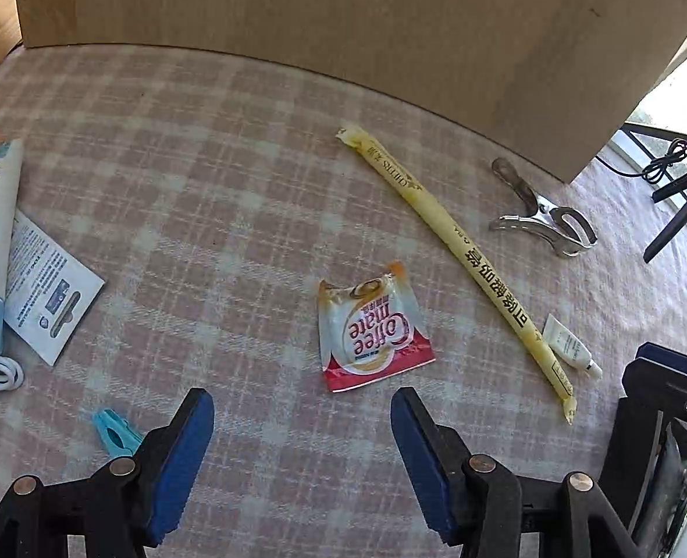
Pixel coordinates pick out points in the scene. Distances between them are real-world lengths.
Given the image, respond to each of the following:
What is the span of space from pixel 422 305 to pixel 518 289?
8.2 cm

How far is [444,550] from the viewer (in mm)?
160

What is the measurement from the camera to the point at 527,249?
24.2 centimetres

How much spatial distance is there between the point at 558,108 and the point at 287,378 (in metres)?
0.280

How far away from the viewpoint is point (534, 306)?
0.748ft

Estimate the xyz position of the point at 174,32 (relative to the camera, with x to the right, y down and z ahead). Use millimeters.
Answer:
(-124, -196, 206)

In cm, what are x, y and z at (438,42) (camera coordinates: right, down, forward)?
(7.2, -16.6, 20.6)

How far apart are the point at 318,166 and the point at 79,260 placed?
15.2 cm

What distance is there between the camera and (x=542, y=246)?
249 mm

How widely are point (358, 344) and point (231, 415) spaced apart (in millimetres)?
73

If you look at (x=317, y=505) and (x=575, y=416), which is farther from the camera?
(x=575, y=416)

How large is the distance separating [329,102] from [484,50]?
122mm

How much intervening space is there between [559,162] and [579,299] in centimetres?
12.2

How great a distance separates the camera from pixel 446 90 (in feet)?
0.782

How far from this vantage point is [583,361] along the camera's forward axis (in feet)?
0.710

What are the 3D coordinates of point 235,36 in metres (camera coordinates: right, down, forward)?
(-0.074, -0.184, 0.214)

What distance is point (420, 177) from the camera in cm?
23.3

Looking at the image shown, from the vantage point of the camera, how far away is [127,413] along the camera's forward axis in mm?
142

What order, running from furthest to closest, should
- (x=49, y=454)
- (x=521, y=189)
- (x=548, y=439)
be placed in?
(x=521, y=189), (x=548, y=439), (x=49, y=454)

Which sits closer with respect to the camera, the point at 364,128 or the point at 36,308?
the point at 36,308

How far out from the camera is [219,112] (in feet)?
0.683

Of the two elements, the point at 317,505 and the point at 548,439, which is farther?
the point at 548,439

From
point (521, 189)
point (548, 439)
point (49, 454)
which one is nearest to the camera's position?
point (49, 454)
